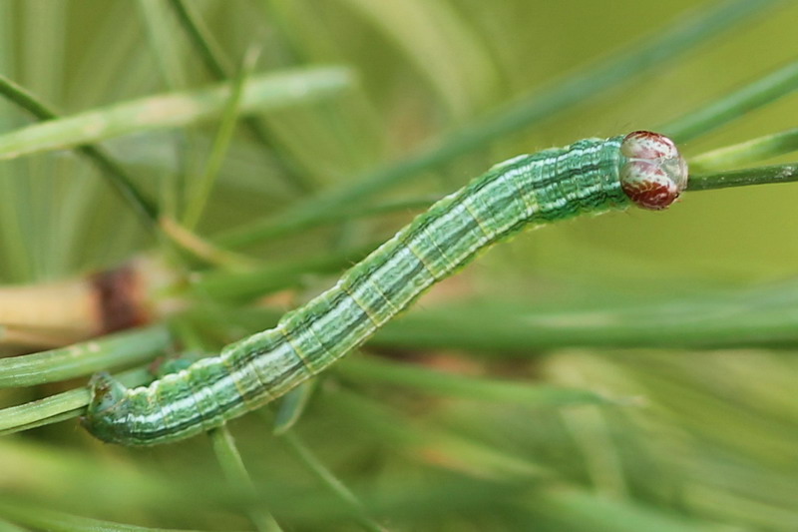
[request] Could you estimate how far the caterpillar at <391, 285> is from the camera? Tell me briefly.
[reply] I'd say 46 millimeters.
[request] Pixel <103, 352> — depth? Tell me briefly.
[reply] It's about 41 millimeters away.
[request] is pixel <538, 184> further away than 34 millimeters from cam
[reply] yes
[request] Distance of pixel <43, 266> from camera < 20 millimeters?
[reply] no
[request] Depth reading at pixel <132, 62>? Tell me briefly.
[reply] It's 55 millimeters away.
